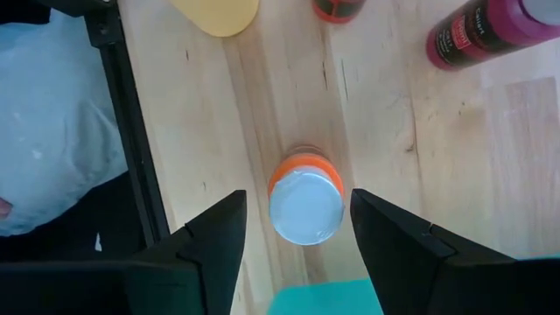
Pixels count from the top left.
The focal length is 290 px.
1. Printing this photo line by line beginning at the top, would the small pink paint bottle at (493, 27) start printing later than the white cap at (306, 198)?
no
2. If you cropped inward from the left edge of this photo, which would be cut off first, the white cap at (306, 198) or the small pink paint bottle at (493, 27)?
the white cap
3. In a horizontally flipped copy of this photo, which side of the white cap at (306, 198) would the small pink paint bottle at (493, 27) be on: left or right?
left
4. Moving your eyes upward from the bottom of the picture, which do you hit first: the white cap at (306, 198) or the small pink paint bottle at (493, 27)?
the white cap
